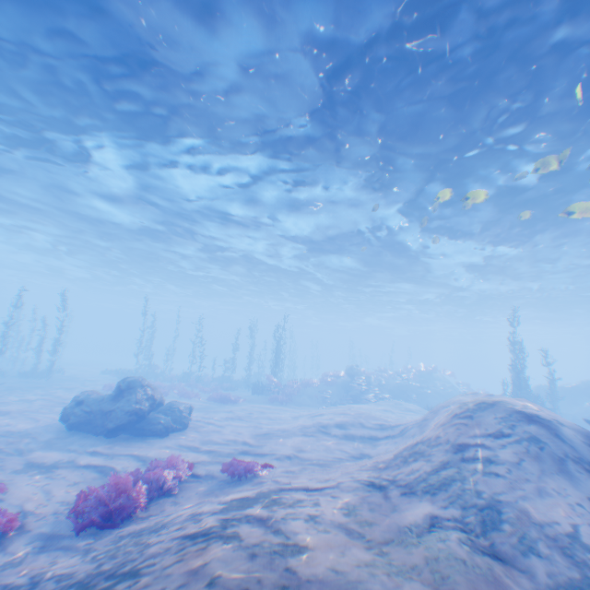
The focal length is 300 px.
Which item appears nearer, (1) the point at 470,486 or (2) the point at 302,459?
(1) the point at 470,486

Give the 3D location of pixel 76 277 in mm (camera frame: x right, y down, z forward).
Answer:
(-34373, -2677, 46312)

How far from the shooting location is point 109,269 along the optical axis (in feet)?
127

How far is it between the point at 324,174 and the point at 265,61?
5.98 m

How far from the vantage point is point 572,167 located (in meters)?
12.4

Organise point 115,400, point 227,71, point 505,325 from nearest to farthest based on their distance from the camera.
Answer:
point 227,71, point 115,400, point 505,325

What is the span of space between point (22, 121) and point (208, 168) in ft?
25.9

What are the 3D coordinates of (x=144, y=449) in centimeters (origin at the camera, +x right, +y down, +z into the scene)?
(-544, 557, 1064)

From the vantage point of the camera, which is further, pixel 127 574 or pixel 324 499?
pixel 324 499

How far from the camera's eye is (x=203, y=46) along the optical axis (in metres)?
8.94

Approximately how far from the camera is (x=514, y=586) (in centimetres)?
299

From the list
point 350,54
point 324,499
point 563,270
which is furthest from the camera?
point 563,270

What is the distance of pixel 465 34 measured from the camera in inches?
313

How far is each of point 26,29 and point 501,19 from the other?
13.5 metres

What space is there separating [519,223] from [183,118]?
61.2ft

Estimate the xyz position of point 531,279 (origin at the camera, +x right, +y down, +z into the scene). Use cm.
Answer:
(2135, -137, 2664)

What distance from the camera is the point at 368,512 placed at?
448 centimetres

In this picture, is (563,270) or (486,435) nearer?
(486,435)

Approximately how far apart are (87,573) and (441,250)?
2389 centimetres

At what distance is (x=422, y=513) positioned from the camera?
4.25 meters

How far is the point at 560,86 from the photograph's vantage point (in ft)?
29.8

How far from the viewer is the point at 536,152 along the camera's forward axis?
11789mm

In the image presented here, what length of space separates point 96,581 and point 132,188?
18690 millimetres
